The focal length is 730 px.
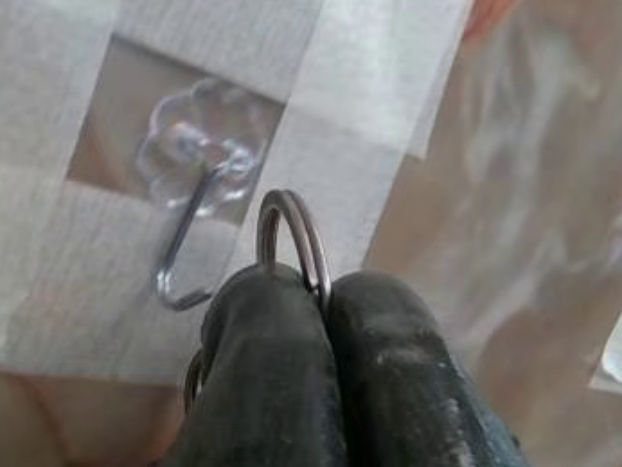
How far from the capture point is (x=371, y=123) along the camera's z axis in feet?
0.43

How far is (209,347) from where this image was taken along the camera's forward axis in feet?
0.30

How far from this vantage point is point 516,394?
0.642 feet

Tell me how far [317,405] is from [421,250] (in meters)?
0.09

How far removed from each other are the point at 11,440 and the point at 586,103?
13.8cm

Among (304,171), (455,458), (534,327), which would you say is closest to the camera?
(455,458)

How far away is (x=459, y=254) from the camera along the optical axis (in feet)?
0.53

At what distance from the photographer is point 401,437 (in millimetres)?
62

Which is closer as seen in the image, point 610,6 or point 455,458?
point 455,458

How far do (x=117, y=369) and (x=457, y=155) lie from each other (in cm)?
7.9

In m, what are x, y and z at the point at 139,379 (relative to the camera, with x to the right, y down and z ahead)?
(-0.029, 0.024, 0.119)

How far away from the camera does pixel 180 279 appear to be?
118 millimetres

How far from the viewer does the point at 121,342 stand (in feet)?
0.38

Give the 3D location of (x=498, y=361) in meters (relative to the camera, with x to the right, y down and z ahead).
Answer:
(0.047, 0.032, 0.185)

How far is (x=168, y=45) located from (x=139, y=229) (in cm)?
2.7

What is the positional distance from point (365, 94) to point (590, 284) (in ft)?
0.33

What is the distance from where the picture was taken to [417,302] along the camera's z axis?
0.304ft

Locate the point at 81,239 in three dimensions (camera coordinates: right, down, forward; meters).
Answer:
(-0.034, 0.001, 0.105)

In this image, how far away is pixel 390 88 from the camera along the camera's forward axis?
0.434 ft

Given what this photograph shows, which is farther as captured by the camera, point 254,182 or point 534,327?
point 534,327

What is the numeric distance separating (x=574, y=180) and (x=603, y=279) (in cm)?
3.7

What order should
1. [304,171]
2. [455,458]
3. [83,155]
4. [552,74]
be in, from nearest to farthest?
1. [455,458]
2. [83,155]
3. [304,171]
4. [552,74]

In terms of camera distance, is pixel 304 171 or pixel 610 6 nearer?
pixel 304 171
